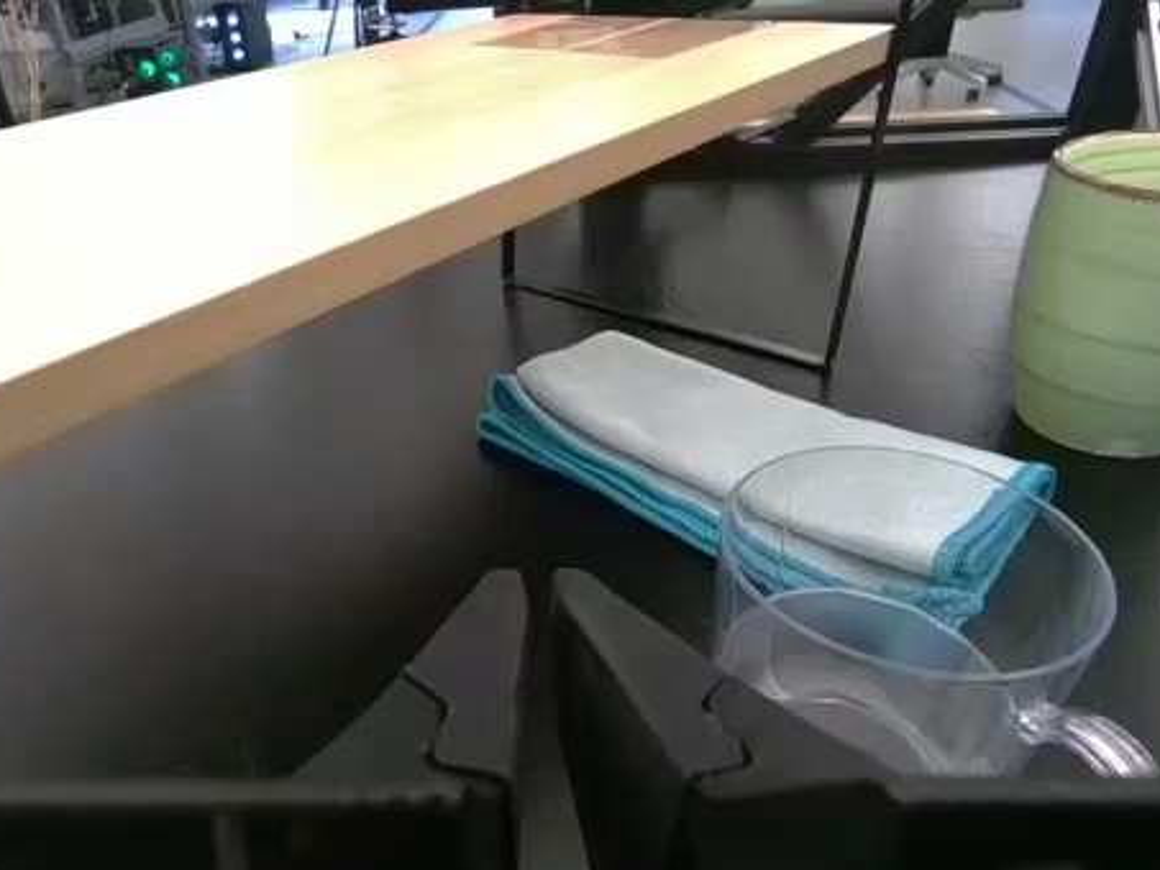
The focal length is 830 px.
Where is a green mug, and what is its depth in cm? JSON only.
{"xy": [1148, 269], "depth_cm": 27.9}
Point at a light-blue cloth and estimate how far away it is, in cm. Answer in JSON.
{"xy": [521, 426], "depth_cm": 35.6}
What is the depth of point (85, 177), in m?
0.222
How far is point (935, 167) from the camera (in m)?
0.641
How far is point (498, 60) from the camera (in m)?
0.327
